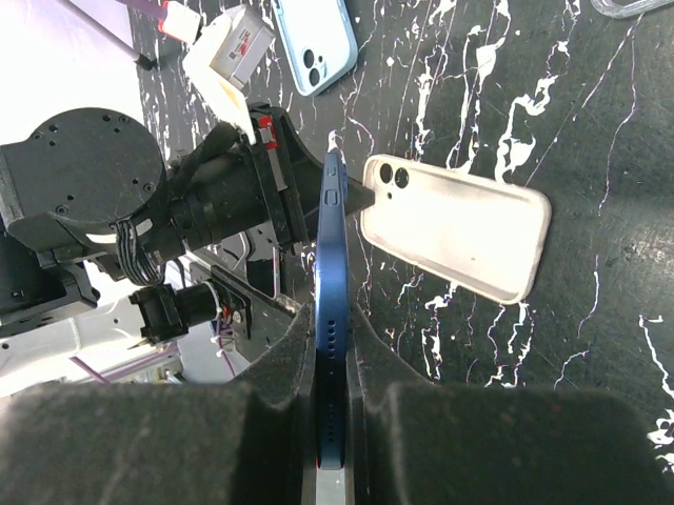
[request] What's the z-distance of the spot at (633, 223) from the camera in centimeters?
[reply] 21.6
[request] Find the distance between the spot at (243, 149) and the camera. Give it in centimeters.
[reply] 26.9
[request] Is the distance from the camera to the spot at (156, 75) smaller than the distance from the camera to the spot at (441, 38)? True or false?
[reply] false
